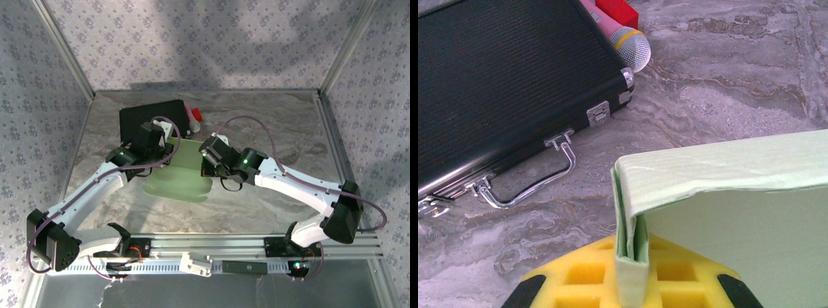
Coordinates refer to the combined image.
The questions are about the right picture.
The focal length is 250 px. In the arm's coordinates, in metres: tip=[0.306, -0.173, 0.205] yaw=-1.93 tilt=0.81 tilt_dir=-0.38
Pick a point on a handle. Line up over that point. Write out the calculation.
Handle: pixel (531, 190)
Where the gripper would land: (626, 249)
Offset right in the picture ≈ -0.106 m
Offset up in the picture ≈ 0.060 m
Picture right, in the arm's axes = (cos(yaw), sin(yaw)) = (cos(-1.93), sin(-1.93)) = (-0.352, -0.936)
Picture up, in the arm's axes = (-sin(yaw), cos(yaw)) = (0.936, -0.352)
Move = offset right · picture right + offset up · picture up = -0.106 · (-0.352, -0.936) + 0.060 · (0.936, -0.352) = (0.093, 0.078) m
New position = tip + move = (0.306, -0.173) + (0.093, 0.078) = (0.399, -0.095) m
Distance to move = √(0.093² + 0.078²) = 0.121 m
Lined up before moving (within 0.02 m)? 0.121 ≥ 0.02, so no
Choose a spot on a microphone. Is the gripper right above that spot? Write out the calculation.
Microphone: pixel (632, 48)
Where the gripper would land: (626, 249)
Offset right in the picture ≈ 0.007 m
Offset up in the picture ≈ 0.221 m
Picture right, in the arm's axes = (cos(yaw), sin(yaw)) = (cos(-1.93), sin(-1.93)) = (-0.352, -0.936)
Picture up, in the arm's axes = (-sin(yaw), cos(yaw)) = (0.936, -0.352)
Move = offset right · picture right + offset up · picture up = 0.007 · (-0.352, -0.936) + 0.221 · (0.936, -0.352) = (0.204, -0.084) m
New position = tip + move = (0.306, -0.173) + (0.204, -0.084) = (0.510, -0.257) m
Distance to move = √(0.204² + (-0.084)²) = 0.221 m
Lined up (within 0.02 m)? 0.221 ≥ 0.02, so no
